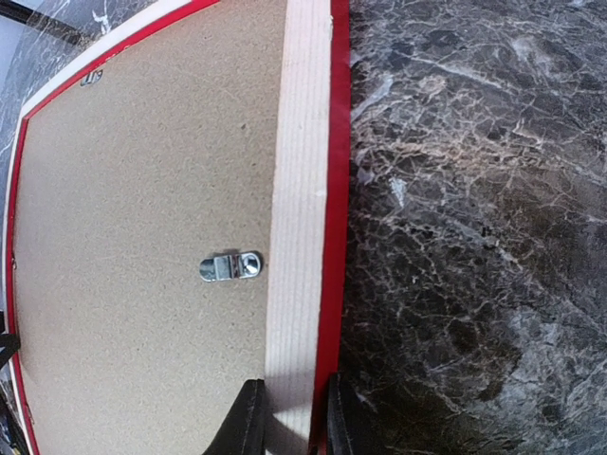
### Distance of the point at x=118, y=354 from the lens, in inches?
Around 5.3 inches.

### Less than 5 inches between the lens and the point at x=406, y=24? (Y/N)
Y

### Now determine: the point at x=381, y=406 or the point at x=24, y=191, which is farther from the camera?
The point at x=24, y=191 is more distant.

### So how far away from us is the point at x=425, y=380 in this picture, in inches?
It's about 3.4 inches away.

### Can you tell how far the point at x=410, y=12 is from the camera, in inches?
The point at x=410, y=12 sits about 3.7 inches away.

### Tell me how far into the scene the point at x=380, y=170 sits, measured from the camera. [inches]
Roughly 3.8 inches from the viewpoint.

